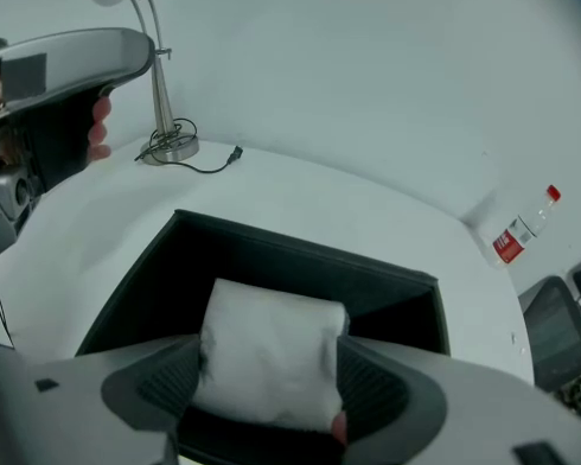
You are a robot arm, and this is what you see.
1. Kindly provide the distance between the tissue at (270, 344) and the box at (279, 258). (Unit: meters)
0.056 m.
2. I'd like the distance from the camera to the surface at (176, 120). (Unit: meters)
0.420 m.
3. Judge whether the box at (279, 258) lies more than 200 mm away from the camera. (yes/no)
No.
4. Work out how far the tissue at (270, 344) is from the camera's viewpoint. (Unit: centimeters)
8.3 cm.
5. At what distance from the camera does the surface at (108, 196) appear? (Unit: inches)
9.8 in.
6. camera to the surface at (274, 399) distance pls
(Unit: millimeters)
68 mm.
